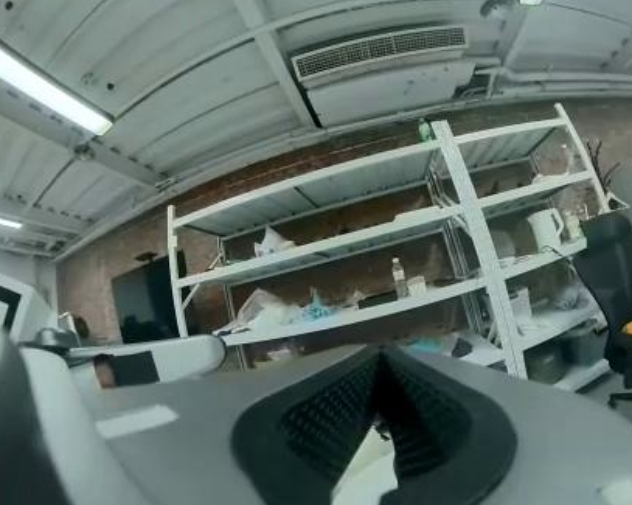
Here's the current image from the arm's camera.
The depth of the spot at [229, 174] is 233 cm.
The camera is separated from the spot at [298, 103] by 171 cm.
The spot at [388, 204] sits 176 cm from the camera.
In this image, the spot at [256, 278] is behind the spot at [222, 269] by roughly 59 cm.
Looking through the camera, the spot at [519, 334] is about 92 cm away.
